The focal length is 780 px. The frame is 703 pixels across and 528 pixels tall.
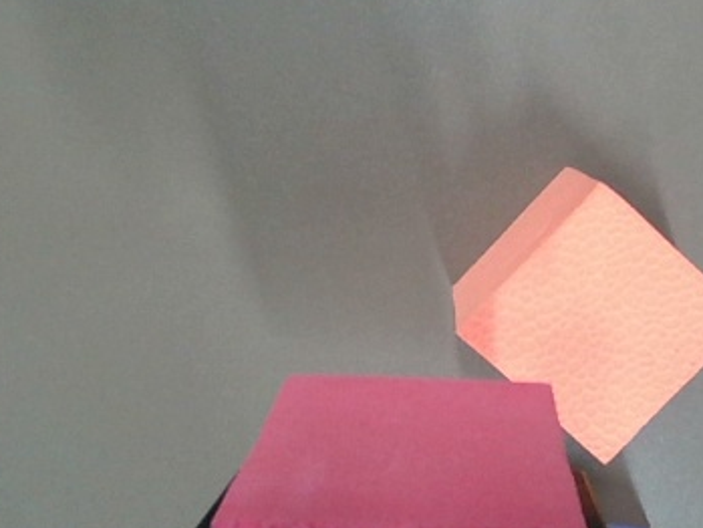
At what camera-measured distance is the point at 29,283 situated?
29.9cm

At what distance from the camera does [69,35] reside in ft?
0.923

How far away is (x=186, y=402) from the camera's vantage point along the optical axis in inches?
11.82

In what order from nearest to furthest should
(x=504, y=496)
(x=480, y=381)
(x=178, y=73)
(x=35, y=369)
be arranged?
1. (x=504, y=496)
2. (x=480, y=381)
3. (x=178, y=73)
4. (x=35, y=369)

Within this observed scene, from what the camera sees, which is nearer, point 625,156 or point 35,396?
point 625,156

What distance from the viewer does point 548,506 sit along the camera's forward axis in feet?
0.403

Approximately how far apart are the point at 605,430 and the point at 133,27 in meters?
0.205

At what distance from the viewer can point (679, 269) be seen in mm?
209

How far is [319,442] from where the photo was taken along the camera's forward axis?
144mm

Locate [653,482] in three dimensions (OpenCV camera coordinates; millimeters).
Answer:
(114, 83, 284)

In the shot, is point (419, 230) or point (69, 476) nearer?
point (419, 230)

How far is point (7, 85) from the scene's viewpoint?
0.287 metres

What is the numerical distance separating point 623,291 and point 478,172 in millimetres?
79

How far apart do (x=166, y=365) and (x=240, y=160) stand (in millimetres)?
81

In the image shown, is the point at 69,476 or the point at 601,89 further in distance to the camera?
the point at 69,476

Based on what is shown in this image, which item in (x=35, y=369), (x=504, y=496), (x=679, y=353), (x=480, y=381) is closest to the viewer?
(x=504, y=496)

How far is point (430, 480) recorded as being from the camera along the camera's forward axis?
0.130m

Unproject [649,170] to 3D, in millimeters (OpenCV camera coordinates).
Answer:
(105, -33, 264)

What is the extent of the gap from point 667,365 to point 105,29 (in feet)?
0.709

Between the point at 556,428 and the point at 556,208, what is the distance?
96 millimetres

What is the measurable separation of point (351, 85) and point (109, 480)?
0.567 ft

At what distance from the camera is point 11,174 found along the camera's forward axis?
0.961 feet

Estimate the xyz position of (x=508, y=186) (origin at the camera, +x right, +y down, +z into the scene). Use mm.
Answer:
(56, -27, 271)
